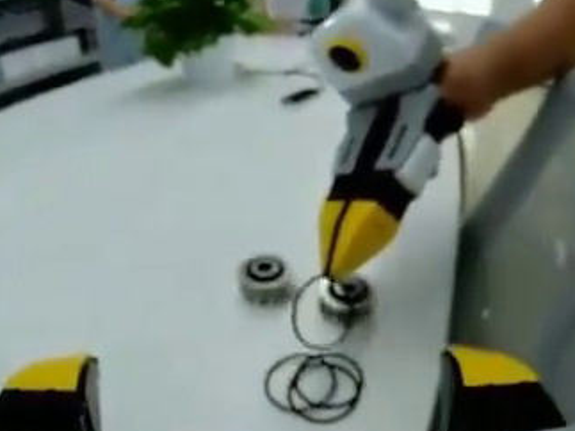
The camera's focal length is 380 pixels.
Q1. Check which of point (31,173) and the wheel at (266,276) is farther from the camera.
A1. point (31,173)

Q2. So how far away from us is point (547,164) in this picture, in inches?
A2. 10.6

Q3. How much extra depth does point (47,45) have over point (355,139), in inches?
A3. 69.9

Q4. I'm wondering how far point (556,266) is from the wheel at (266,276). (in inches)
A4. 8.5

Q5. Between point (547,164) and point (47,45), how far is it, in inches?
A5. 110.7

